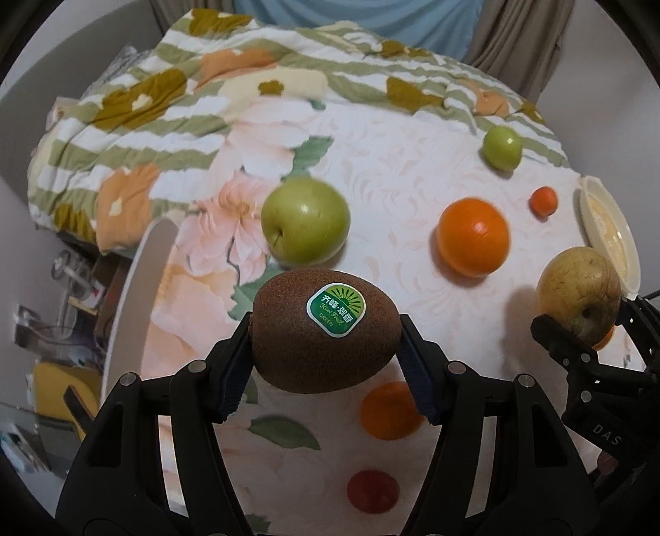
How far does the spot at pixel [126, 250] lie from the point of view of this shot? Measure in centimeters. 44.1 cm
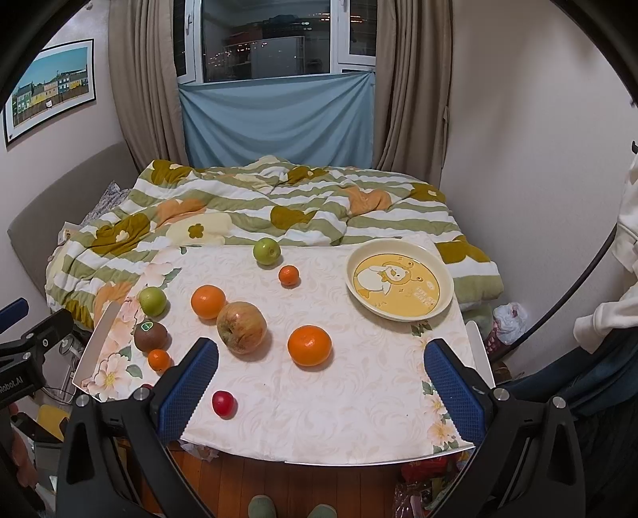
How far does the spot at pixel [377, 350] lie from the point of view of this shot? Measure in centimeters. 34.1 cm
